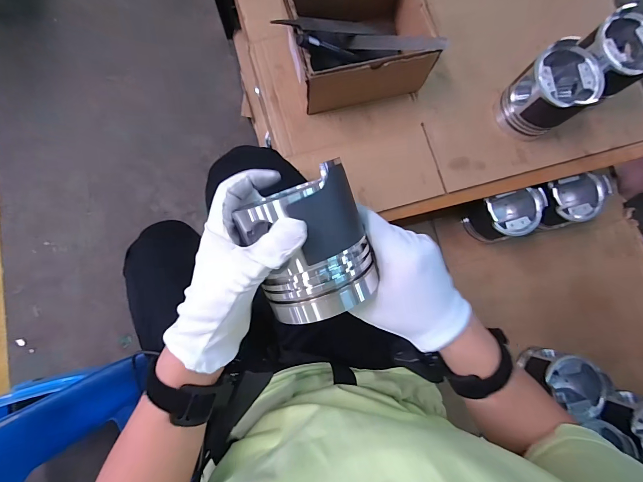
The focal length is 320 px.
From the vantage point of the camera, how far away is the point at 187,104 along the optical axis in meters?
0.864

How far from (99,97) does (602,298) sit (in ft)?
4.169

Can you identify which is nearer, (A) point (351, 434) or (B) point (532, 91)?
(A) point (351, 434)

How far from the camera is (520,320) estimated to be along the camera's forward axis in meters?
0.644

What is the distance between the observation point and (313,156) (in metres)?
0.510

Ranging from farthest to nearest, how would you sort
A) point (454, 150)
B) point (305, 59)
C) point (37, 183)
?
1. point (37, 183)
2. point (454, 150)
3. point (305, 59)

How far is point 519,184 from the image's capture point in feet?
1.757

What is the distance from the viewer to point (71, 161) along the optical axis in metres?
0.840

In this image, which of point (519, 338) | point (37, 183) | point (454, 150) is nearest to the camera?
point (454, 150)

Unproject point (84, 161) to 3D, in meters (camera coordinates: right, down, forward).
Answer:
(-0.619, -0.208, 0.842)

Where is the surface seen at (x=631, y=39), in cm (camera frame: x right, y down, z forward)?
(45.7, -29.7, 48.6)

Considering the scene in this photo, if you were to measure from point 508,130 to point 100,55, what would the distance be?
1.021m

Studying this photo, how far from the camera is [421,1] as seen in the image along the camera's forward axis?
0.462 m

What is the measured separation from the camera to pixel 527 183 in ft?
1.762

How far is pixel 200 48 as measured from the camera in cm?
89.6

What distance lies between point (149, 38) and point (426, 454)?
1.110 meters

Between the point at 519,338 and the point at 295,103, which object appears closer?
the point at 295,103

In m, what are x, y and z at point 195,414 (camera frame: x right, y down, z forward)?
(-0.102, 0.140, 0.260)

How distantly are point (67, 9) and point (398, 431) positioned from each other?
128.1 cm

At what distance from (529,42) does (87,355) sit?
1084mm

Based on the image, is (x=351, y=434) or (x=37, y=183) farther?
(x=37, y=183)

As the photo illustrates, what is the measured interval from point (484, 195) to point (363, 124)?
22.7cm

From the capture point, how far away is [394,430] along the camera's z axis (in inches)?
9.91
